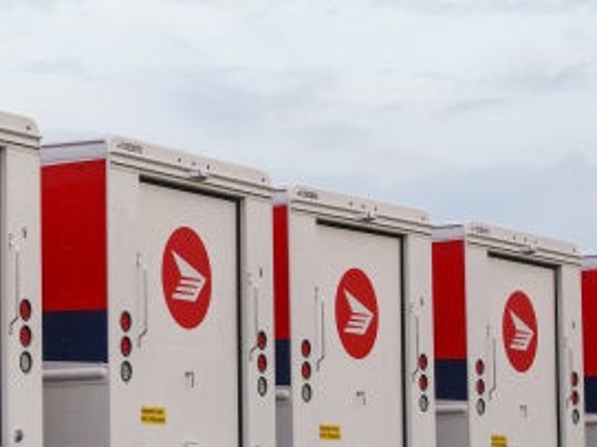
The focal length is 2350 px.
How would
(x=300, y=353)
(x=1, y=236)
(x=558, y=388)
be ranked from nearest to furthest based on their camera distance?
(x=1, y=236) → (x=300, y=353) → (x=558, y=388)

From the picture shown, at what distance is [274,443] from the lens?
2103 cm

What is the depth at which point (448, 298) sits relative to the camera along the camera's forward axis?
24.8 m

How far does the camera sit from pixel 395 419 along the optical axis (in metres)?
23.2

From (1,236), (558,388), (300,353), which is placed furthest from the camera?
(558,388)

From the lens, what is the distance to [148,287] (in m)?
19.7

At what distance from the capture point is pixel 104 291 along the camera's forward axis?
19152 millimetres

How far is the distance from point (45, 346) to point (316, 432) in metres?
3.49

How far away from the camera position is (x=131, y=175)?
1949 centimetres

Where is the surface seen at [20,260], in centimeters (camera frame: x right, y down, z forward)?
(-216, 29, 1820)

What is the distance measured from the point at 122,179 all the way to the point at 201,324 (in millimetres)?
1743

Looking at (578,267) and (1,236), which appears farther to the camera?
(578,267)

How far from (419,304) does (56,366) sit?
5387 millimetres

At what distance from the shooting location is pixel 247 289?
2090 centimetres

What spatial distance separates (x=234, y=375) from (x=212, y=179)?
1.76m

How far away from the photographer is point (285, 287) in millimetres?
21995

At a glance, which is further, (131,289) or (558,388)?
(558,388)

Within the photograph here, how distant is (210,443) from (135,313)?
1.64m

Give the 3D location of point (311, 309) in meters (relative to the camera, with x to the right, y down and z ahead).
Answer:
(0.12, 0.81, 22.04)

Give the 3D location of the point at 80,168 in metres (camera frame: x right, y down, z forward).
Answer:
(-1.81, -0.46, 19.42)

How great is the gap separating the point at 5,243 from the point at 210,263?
115 inches

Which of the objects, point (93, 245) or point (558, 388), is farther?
point (558, 388)

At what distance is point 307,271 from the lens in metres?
22.0
